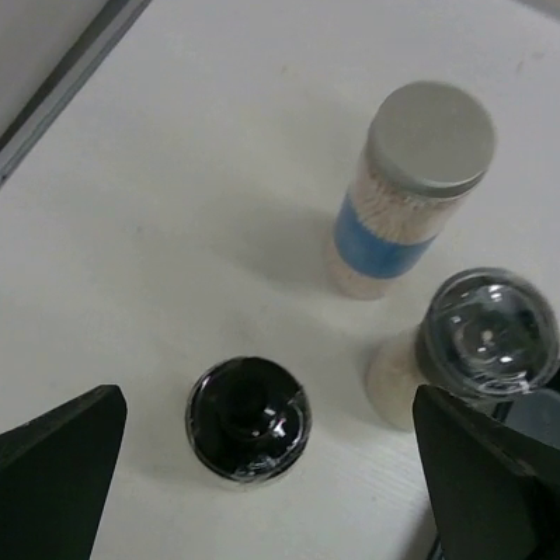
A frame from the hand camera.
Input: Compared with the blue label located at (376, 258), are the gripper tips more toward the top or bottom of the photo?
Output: Bottom.
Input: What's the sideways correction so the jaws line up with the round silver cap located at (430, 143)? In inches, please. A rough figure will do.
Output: Right 3 in.
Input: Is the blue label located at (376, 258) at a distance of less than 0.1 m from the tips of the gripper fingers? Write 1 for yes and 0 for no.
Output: 0
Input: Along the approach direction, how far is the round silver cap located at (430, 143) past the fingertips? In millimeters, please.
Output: ~143 mm.
